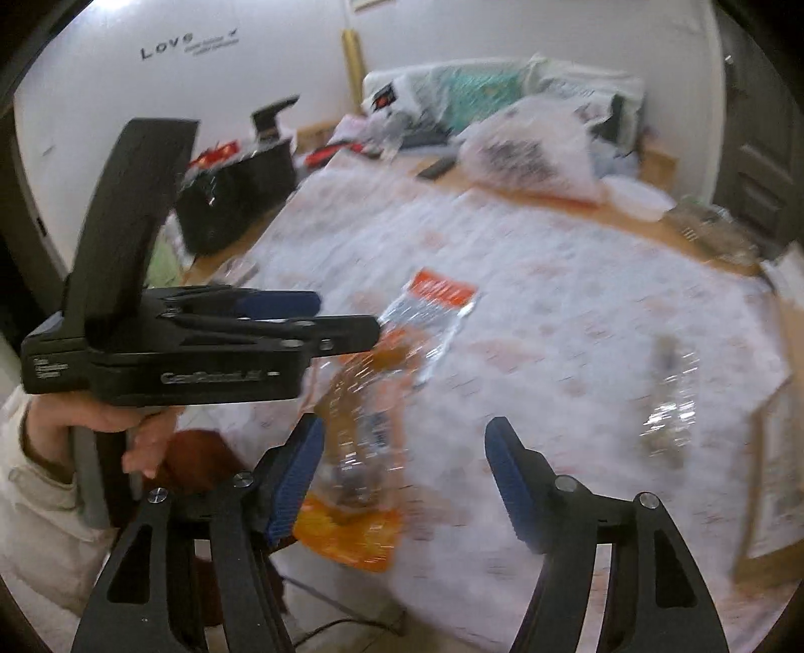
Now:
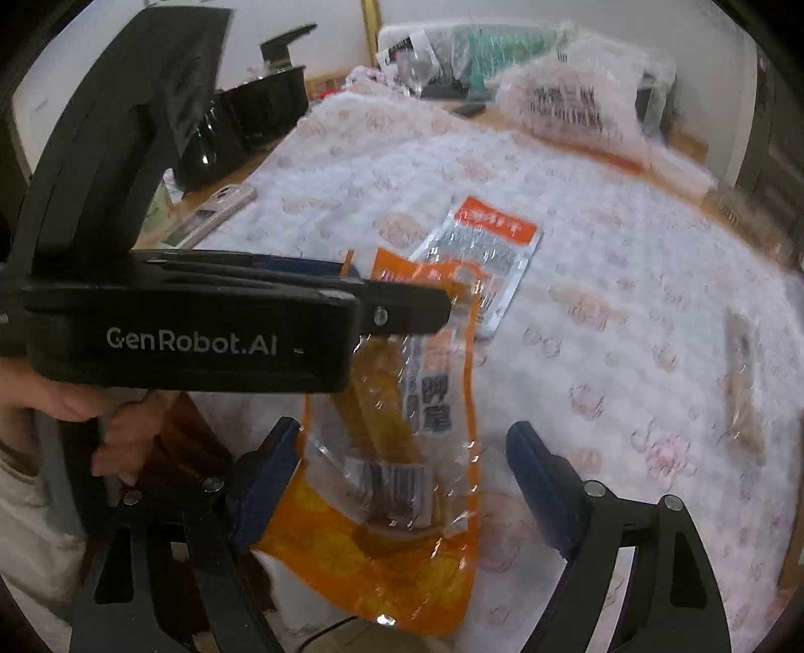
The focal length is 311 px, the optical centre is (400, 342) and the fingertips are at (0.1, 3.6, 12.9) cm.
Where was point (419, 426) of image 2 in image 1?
[369, 444]
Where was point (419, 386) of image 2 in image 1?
[370, 418]
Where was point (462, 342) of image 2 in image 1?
[401, 389]
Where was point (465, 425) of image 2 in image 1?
[397, 443]
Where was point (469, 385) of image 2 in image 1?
[403, 418]
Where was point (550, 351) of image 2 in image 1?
[468, 391]
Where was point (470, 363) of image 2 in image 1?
[406, 403]
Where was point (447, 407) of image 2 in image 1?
[387, 432]
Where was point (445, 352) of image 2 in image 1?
[388, 396]
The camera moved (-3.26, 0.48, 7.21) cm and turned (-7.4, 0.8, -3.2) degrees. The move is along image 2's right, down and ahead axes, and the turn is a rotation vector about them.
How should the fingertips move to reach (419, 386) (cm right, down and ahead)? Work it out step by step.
In image 1: (370, 418)
Lens distortion: small
Without the rotation = (370, 418) rotated by (7.4, -0.8, 3.2) degrees = (363, 375)
Parallax in x = 363 − 419 = -56 px
Pixels from centre = 363 − 400 = -37 px
Depth = (focal length × move right − pixels from centre × move ahead) / parallax = (311 × (-3.26) − (-37) × 7.21) / (-56) = (-1013.86 − (-266.77)) / (-56) = -747.09 / (-56) = 13.3 cm
Right of the camera = (x − centre x) × depth / focal length = (419 − 400) × 13.3 / 311 = 0.8 cm
Down from the camera = (y − centre y) × depth / focal length = (386 − 342) × 13.3 / 311 = 1.9 cm
Offset = (right, down, depth) − fingertips = (0.8, 1.9, 13.3) − (0.1, 3.6, 12.9) = (0.7, -1.7, 0.4) cm
Between the fingers? maybe
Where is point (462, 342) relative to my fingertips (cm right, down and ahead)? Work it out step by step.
In image 1: (401, 389)
Lens distortion: small
Without the rotation = (401, 389) rotated by (7.4, -0.8, 3.2) degrees = (395, 348)
Parallax in x = 395 − 462 = -67 px
Pixels from centre = 395 − 400 = -5 px
Depth = (focal length × move right − pixels from centre × move ahead) / parallax = (311 × (-3.26) − (-5) × 7.21) / (-67) = (-1013.86 − (-36.05)) / (-67) = -977.81 / (-67) = 14.6 cm
Right of the camera = (x − centre x) × depth / focal length = (462 − 400) × 14.6 / 311 = 2.9 cm
Down from the camera = (y − centre y) × depth / focal length = (342 − 342) × 14.6 / 311 = 0.0 cm
Offset = (right, down, depth) − fingertips = (2.9, 0.0, 14.6) − (0.1, 3.6, 12.9) = (2.8, -3.6, 1.7) cm
Between the fingers? no
